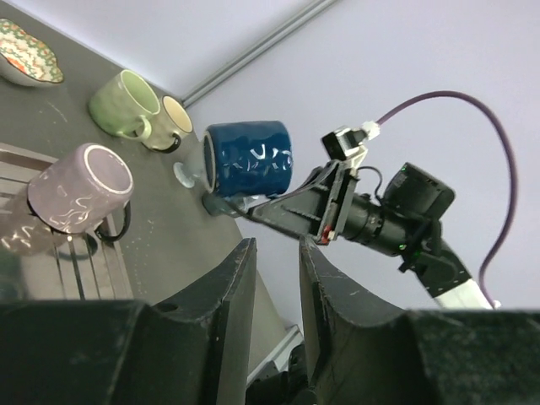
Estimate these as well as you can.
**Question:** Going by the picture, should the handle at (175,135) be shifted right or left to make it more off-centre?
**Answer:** left

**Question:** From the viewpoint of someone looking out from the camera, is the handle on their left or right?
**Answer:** left

